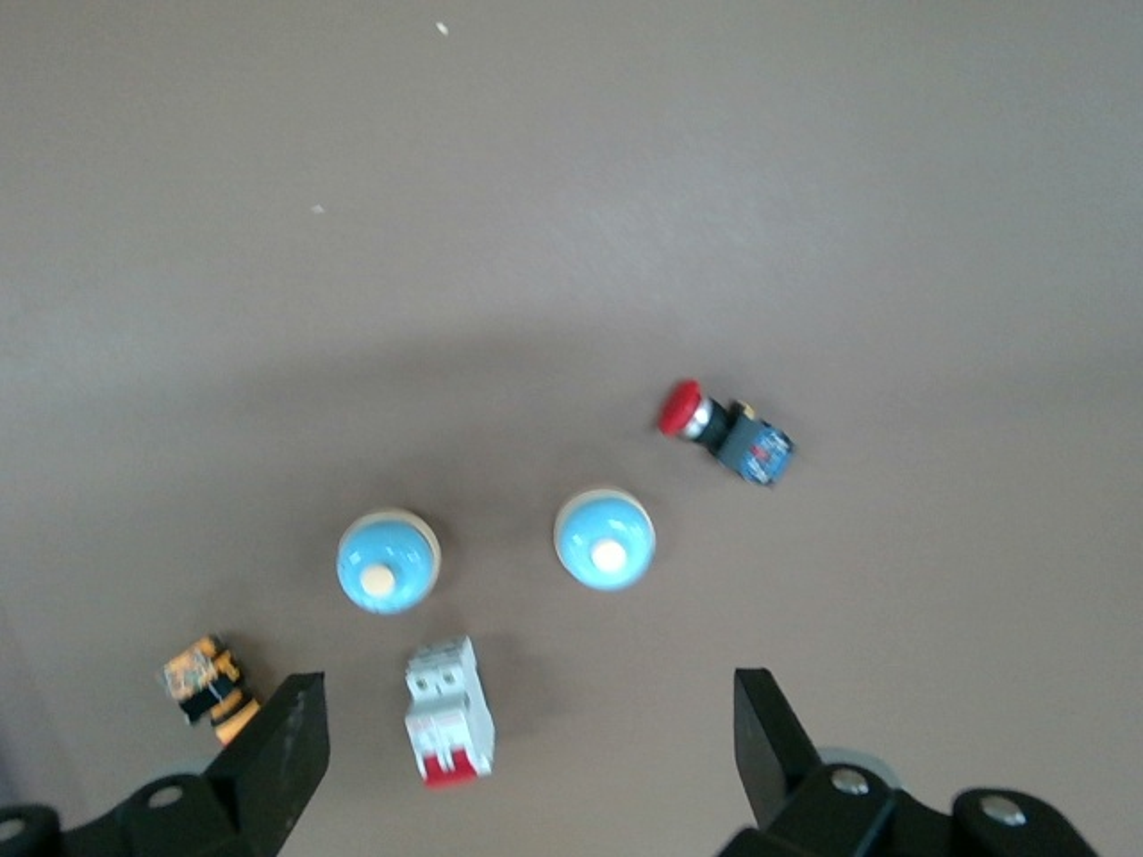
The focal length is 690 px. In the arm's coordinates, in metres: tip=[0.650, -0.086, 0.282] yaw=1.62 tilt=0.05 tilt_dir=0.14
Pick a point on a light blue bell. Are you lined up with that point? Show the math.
Light blue bell: at (604, 534)
Spot straight below the gripper: (552, 449)
Gap right in the picture ≈ 0.031 m
Gap up in the picture ≈ -0.046 m
Picture right, in the arm's axes = (cos(yaw), sin(yaw)) = (cos(1.62), sin(1.62)) = (-0.049, 0.999)
Picture up, in the arm's axes = (-sin(yaw), cos(yaw)) = (-0.999, -0.049)
Move = gap right × picture right + gap up × picture up = 0.031 × (-0.049, 0.999) + (-0.046) × (-0.999, -0.049) = (0.044, 0.033) m
Goal = tip + move = (0.650, -0.086) + (0.044, 0.033) = (0.694, -0.053) m
Distance to move = √(0.044² + 0.033²) = 0.055 m
Lined up (within 0.02 m)? 0.055 ≥ 0.02, so no
